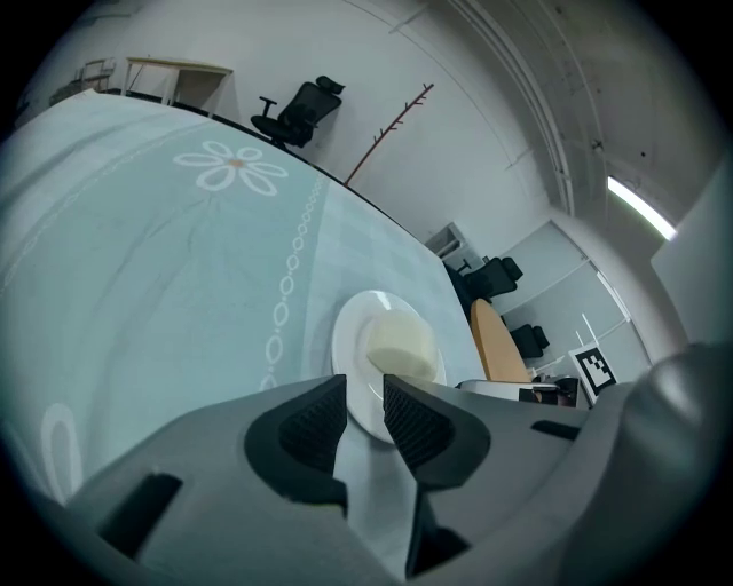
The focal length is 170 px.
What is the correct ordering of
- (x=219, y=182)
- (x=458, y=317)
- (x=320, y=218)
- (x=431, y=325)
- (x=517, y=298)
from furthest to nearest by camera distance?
(x=517, y=298)
(x=458, y=317)
(x=431, y=325)
(x=320, y=218)
(x=219, y=182)

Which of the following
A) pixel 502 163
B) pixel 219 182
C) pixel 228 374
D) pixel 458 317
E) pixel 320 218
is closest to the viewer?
pixel 228 374

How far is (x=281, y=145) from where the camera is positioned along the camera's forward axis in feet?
4.42

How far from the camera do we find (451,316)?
0.32 metres

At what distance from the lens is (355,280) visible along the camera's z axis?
0.19 metres

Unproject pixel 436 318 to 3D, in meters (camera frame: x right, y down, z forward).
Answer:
(0.117, 0.045, 0.273)

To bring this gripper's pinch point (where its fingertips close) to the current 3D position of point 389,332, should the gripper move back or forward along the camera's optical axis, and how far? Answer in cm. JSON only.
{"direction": "forward", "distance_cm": 3.5}

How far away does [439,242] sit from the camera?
288.3 cm

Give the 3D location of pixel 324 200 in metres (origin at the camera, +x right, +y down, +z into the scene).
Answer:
(-0.064, -0.139, 0.242)

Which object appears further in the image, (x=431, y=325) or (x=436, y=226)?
(x=436, y=226)

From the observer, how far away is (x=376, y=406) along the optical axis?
126mm

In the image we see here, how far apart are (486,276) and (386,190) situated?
70.09 inches

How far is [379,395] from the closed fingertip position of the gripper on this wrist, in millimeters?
43

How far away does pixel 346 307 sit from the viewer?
0.15 m

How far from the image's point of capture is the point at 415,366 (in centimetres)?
14.6

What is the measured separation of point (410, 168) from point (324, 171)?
1146 mm

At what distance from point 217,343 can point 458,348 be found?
32.0 cm

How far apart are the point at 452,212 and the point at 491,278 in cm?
126.0

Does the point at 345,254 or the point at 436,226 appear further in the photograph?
the point at 436,226

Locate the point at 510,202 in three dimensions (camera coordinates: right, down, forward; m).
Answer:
(2.352, -1.476, 2.163)

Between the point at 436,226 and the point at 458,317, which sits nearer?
the point at 458,317

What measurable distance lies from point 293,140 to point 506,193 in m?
3.04

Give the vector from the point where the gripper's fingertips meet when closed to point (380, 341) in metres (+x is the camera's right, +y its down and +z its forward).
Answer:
(0.004, -0.012, 0.031)

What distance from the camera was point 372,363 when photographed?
14.6cm

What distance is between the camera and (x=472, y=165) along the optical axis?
1.86m

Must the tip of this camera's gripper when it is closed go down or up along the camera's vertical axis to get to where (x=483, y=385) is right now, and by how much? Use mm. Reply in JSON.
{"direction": "down", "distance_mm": 38}

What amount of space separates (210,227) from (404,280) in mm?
247
